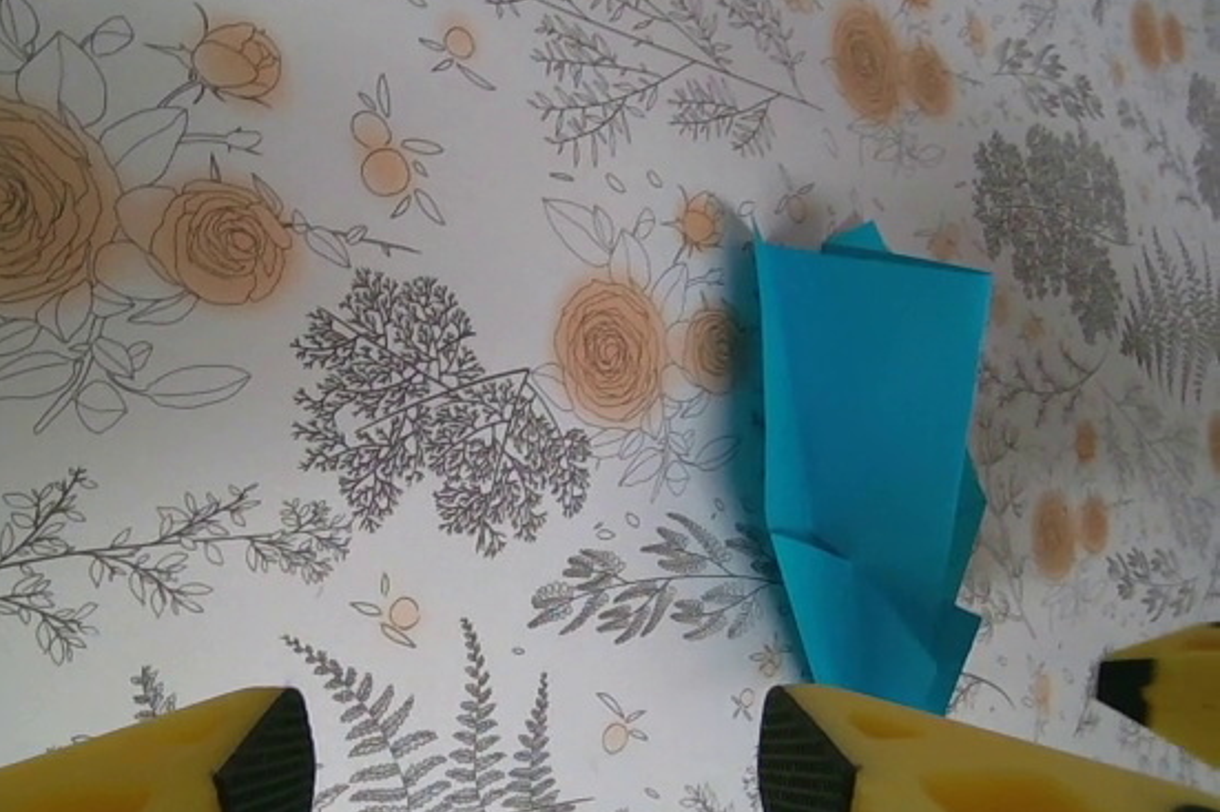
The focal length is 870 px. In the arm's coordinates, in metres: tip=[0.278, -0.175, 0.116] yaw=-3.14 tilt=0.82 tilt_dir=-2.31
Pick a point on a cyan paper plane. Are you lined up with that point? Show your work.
Cyan paper plane: at (866, 454)
Going straight down, the gripper lands at: (241, 630)
Error right in the image ≈ 0.176 m
Error up in the image ≈ 0.040 m
Image right, in the arm's axes = (cos(yaw), sin(yaw)) = (cos(-3.14), sin(-3.14)) = (-1.000, -0.002)
Image up, in the arm's axes = (-sin(yaw), cos(yaw)) = (0.002, -1.000)
Move = error right · image right + error up · image up = 0.176 · (-1.000, -0.002) + 0.040 · (0.002, -1.000) = (-0.176, -0.040) m
Target = tip + move = (0.278, -0.175) + (-0.176, -0.040) = (0.102, -0.215) m
Length of the move = √((-0.176)² + (-0.040)²) = 0.180 m
Lined up (within 0.02 m)? 0.180 ≥ 0.02, so no
